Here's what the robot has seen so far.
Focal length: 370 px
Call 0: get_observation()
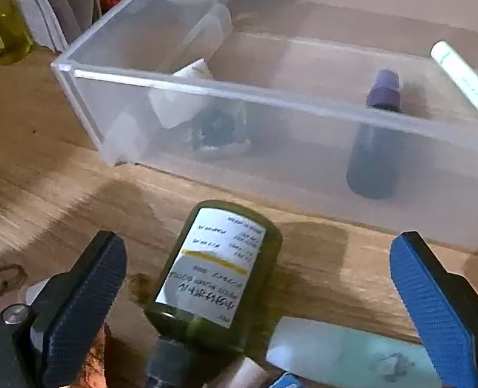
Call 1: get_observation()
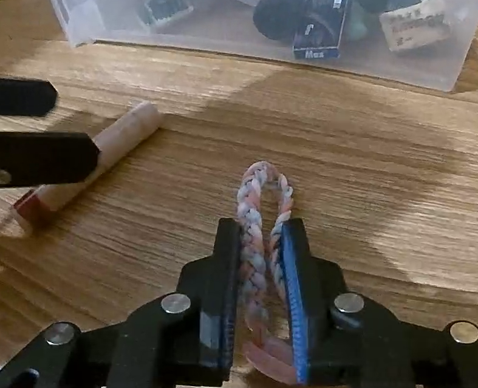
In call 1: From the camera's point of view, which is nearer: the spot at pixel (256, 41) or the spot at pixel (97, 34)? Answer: the spot at pixel (256, 41)
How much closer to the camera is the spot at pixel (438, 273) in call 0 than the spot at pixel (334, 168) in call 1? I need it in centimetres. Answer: 6.8 cm
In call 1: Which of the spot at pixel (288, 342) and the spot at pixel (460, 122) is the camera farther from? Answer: the spot at pixel (460, 122)
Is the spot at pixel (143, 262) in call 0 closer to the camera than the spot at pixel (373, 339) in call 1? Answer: no
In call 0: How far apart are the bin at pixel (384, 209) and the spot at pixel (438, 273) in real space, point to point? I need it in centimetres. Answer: roughly 7.3 cm
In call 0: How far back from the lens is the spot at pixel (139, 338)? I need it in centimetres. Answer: roughly 15.9 cm
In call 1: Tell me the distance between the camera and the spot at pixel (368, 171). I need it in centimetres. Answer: roughly 15.2 cm
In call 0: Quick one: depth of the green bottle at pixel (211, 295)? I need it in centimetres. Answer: roughly 12.7 cm
